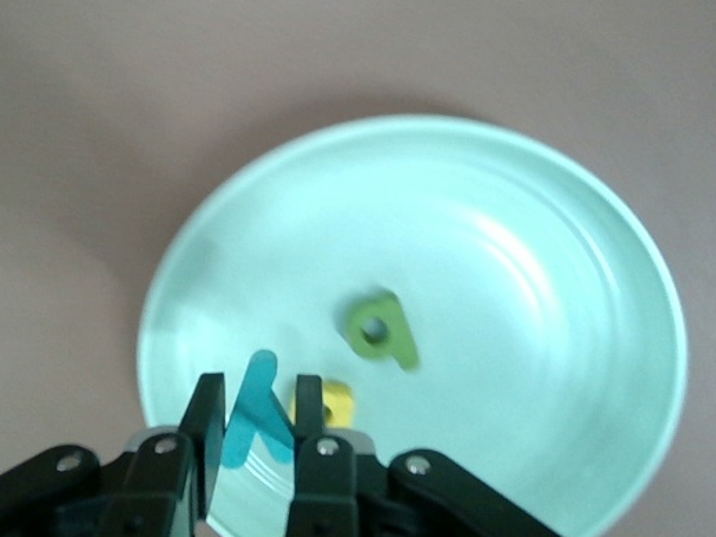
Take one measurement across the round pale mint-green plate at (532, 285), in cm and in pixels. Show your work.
Physical size: about 18.7 cm
Edge pixels: (179, 234), (686, 376)
Size in the image = sqrt((686 - 179)^2 + (376 - 234)^2) = 527 px
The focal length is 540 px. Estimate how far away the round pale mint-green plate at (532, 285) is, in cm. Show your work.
Depth = focal length * physical size / size in the image = 540 * 18.7 / 527 = 19.2 cm
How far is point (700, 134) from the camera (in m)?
0.195
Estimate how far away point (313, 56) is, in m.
0.194
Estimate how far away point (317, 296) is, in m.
0.211
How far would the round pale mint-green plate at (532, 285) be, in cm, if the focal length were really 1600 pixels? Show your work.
Depth = focal length * physical size / size in the image = 1600 * 18.7 / 527 = 56.8 cm
